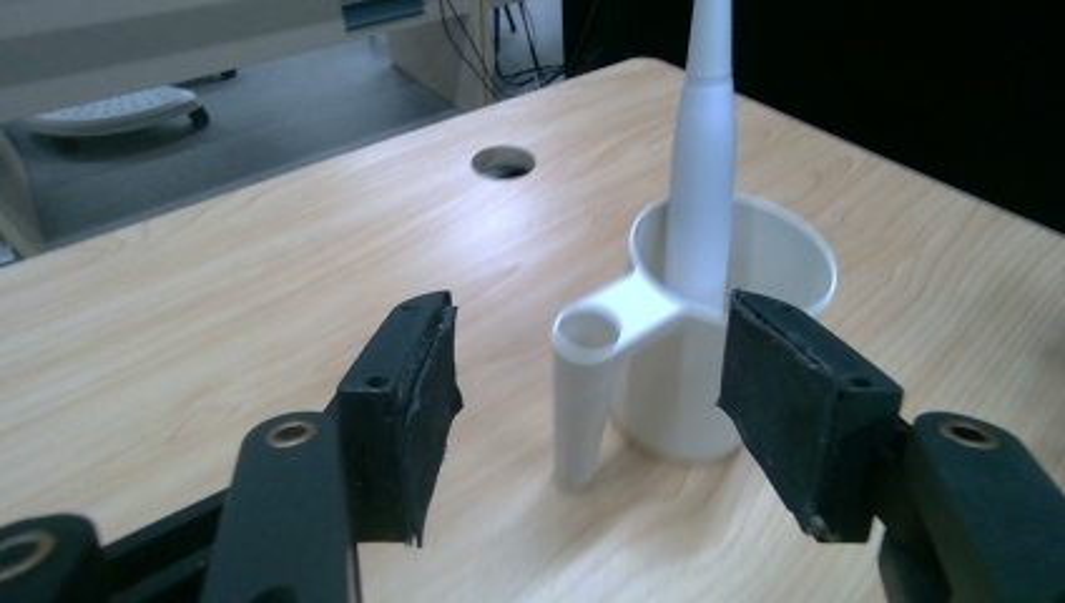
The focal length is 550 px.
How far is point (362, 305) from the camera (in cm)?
31.3
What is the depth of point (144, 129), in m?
1.64
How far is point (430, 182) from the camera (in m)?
0.40
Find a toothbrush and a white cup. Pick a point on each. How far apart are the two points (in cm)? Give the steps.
Toothbrush: pixel (704, 136), depth ≈ 18.2 cm
White cup: pixel (636, 340), depth ≈ 17.4 cm
Gap in the image plane ≈ 7.2 cm
Depth gap = 18.2 - 17.4 = 0.8 cm
Distance = sqrt(gap in the image plane^2 + depth gap^2) = sqrt(7.2^2 + 0.8^2) = 7.2 cm
